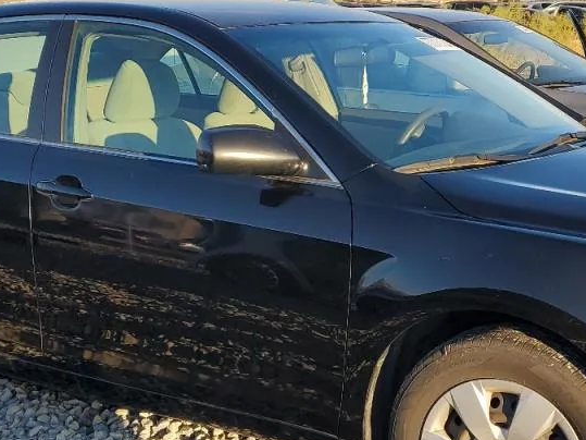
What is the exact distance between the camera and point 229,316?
11.9ft

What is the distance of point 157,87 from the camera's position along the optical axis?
4.00m

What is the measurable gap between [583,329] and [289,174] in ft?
3.50

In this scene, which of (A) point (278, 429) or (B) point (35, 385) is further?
(B) point (35, 385)

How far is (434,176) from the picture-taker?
3397 mm

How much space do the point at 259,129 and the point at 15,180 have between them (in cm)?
113

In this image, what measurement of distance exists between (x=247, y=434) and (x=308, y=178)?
1.06 metres

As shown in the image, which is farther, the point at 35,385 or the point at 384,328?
the point at 35,385

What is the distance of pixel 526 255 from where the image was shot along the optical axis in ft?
10.0

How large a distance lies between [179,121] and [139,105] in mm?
212

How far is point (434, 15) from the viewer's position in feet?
29.3

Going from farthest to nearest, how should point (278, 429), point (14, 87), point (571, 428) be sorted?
point (14, 87)
point (278, 429)
point (571, 428)

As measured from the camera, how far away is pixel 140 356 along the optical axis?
3.89m

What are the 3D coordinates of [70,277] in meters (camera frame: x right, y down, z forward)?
(-0.81, 0.21, 4.01)

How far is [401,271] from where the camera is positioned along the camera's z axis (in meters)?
3.25

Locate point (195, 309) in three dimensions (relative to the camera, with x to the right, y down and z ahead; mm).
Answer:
(-330, 306, 3690)

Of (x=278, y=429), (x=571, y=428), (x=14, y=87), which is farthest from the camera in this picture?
(x=14, y=87)

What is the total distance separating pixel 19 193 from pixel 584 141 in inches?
83.9

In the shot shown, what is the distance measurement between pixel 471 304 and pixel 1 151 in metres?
2.02

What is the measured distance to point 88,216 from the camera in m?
3.91

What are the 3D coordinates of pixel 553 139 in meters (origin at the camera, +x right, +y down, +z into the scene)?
(0.98, -0.30, 4.01)

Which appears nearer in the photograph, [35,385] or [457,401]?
[457,401]

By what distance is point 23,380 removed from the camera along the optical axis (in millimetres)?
4360
